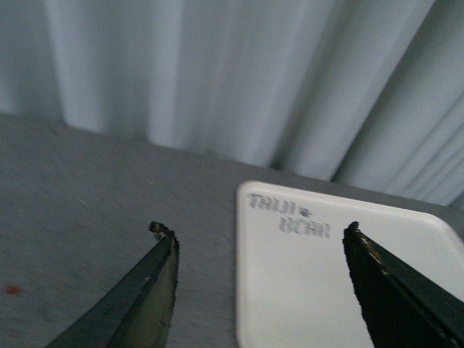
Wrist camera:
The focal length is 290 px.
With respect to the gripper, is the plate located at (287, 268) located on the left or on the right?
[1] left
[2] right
[2]
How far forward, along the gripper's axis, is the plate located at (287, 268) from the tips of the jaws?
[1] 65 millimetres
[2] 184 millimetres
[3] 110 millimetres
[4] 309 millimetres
[2]
